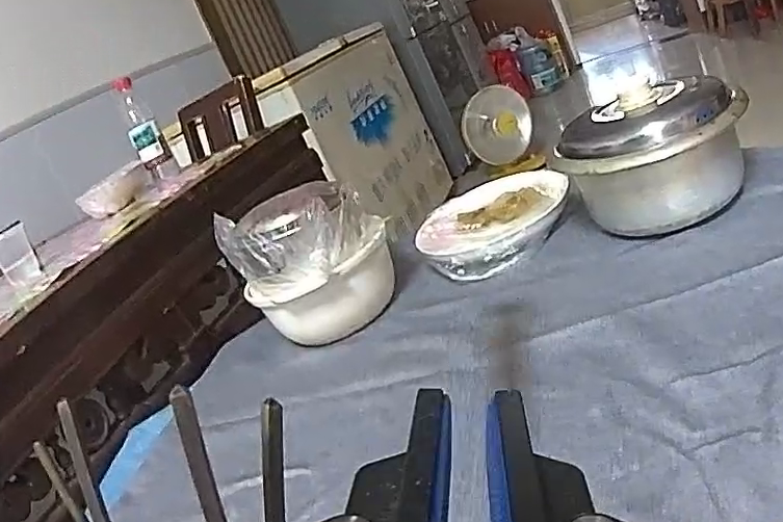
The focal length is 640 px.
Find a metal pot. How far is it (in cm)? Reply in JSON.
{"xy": [654, 160], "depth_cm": 56.6}
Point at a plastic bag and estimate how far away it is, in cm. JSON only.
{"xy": [295, 235], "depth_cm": 66.1}
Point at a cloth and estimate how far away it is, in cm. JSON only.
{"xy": [781, 381], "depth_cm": 37.3}
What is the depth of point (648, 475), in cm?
35.8
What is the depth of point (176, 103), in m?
2.289
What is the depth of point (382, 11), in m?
3.004
